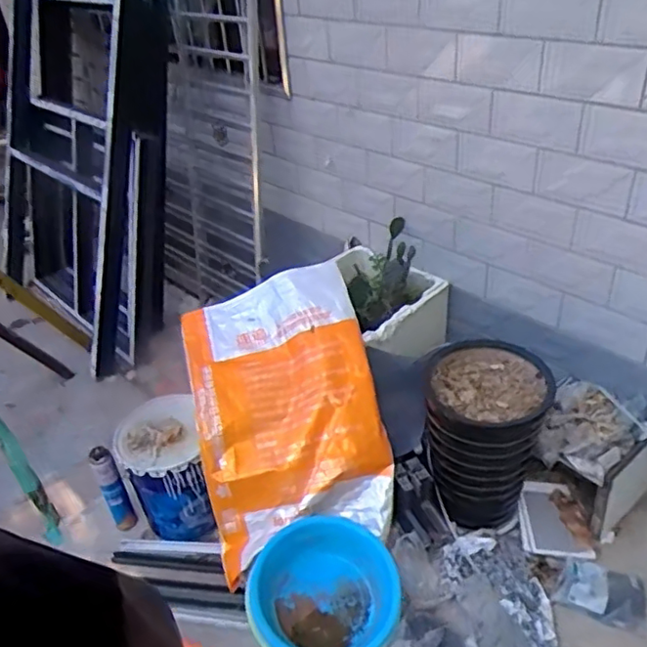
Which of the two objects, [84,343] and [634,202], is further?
[84,343]

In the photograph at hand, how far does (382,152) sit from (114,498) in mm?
1368

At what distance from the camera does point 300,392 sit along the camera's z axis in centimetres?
175.8

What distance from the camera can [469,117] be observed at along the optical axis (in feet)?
5.626

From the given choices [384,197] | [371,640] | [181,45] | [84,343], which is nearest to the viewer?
[371,640]

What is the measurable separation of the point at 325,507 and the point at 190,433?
1.466 feet

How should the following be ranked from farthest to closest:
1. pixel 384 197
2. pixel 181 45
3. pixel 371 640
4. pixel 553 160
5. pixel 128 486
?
pixel 181 45, pixel 384 197, pixel 128 486, pixel 553 160, pixel 371 640

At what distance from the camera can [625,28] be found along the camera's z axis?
1.345m

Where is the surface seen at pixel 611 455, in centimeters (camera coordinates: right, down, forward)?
(73.8, 34.0, 157.4)

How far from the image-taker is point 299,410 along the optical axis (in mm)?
1727

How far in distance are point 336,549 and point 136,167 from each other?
1726 mm

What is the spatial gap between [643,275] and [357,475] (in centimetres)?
91.2

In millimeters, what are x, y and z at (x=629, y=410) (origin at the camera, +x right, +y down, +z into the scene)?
(844, 241, 1691)

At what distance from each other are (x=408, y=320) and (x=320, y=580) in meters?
0.810

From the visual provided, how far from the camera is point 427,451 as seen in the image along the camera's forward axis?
1.705 metres

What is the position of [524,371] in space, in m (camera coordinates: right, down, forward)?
(0.528, 0.127, 1.613)

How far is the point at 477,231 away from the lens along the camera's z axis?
1.915 metres

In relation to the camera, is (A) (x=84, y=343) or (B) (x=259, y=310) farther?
(A) (x=84, y=343)

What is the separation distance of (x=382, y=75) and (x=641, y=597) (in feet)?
5.236

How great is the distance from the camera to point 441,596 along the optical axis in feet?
5.239

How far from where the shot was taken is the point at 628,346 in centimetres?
167.3

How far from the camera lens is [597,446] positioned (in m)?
1.587

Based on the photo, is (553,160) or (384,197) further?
(384,197)
